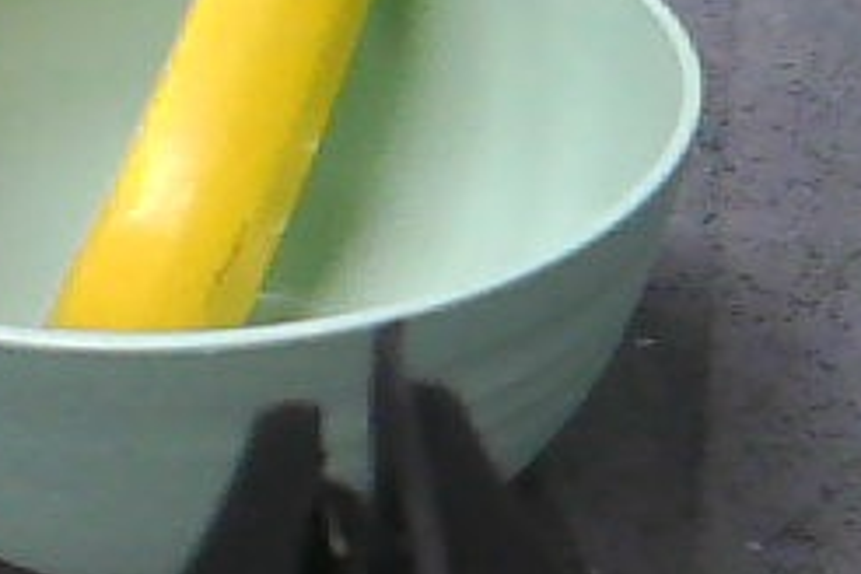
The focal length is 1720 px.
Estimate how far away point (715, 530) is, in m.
0.37
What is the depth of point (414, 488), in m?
0.10
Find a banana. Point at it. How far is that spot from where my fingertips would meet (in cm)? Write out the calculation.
Where the fingertips would meet: pixel (373, 530), depth ~ 11.7 cm
Banana: pixel (180, 246), depth ~ 36.8 cm
Ahead = object depth - fingertip depth = 36.8 - 11.7 = 25.1 cm
Right of the fingertips ~ -3.5 cm
Down from the fingertips ~ 0.8 cm
Straight-line distance = sqrt(ahead**2 + right**2 + down**2) = sqrt(25.1**2 + (-3.5)**2 + 0.8**2) = 25.4 cm
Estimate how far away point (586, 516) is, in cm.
37.1
